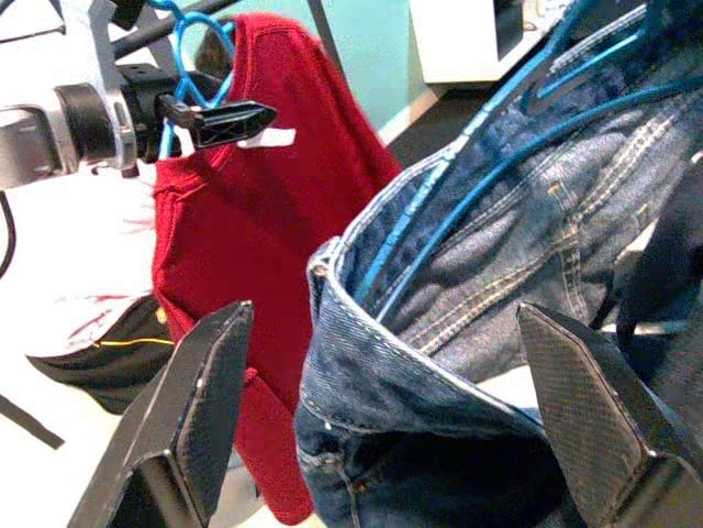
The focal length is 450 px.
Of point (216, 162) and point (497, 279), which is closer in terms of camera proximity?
point (497, 279)

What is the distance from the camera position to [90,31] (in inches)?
10.39

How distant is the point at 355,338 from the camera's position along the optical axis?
0.137 metres

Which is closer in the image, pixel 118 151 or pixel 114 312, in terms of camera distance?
pixel 118 151

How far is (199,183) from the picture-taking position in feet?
1.249

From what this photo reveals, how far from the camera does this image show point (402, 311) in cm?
18.7

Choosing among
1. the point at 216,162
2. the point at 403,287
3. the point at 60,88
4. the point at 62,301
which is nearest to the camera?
the point at 403,287

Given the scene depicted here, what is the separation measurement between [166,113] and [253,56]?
0.471 feet

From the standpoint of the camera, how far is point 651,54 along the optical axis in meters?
0.190

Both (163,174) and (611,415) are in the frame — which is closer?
(611,415)

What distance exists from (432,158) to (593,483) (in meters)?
0.122

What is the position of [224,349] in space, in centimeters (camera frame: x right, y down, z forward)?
(-2.5, 1.8, 8.7)

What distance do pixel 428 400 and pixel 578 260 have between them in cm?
11.2

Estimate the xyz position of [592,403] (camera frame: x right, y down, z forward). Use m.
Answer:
(0.042, 0.025, 0.079)

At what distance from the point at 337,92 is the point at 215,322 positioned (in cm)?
43.0

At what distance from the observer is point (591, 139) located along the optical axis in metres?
0.194

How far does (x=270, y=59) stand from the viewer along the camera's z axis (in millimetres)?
418

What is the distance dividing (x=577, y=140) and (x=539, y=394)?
13.4 centimetres

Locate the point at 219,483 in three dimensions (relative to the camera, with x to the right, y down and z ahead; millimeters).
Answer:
(-24, 40, 80)

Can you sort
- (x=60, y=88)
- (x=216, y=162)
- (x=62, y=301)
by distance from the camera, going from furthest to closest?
(x=62, y=301)
(x=216, y=162)
(x=60, y=88)

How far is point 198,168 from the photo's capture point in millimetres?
375

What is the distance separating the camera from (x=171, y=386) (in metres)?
0.076

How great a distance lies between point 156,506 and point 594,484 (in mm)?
73
